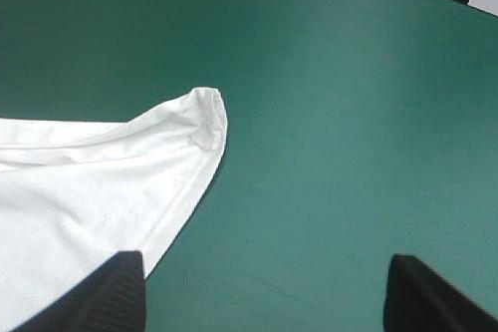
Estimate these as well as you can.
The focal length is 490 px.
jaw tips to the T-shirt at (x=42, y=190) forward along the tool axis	26 centimeters
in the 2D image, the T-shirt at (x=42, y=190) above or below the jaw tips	above
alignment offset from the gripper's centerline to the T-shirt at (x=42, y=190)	left 18 centimeters, then down 9 centimeters
